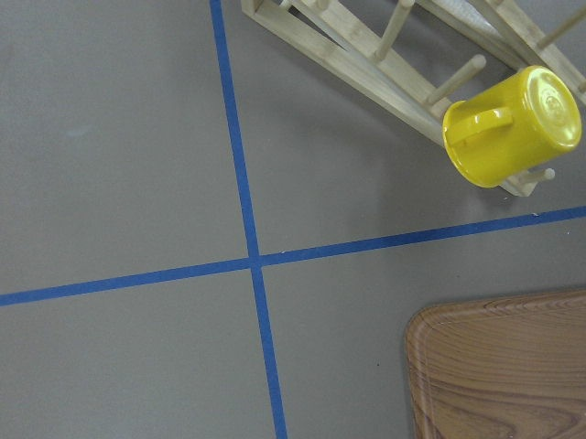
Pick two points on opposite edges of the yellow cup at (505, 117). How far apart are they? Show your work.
Actual size ~ 6.4 cm
Endpoints: (491, 87), (530, 167)
Size in pixels = sqrt((530 - 491)**2 + (167 - 87)**2) = 89 px
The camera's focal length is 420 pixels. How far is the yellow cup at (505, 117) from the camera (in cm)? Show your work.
Depth = focal length * actual size / size in pixels = 420 * 6.4 / 89 = 30.2 cm
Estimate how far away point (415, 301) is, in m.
0.390
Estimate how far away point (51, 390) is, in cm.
38.1
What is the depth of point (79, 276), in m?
0.384
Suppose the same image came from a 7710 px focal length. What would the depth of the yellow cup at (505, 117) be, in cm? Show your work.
Depth = focal length * actual size / size in pixels = 7710 * 6.4 / 89 = 554.4 cm
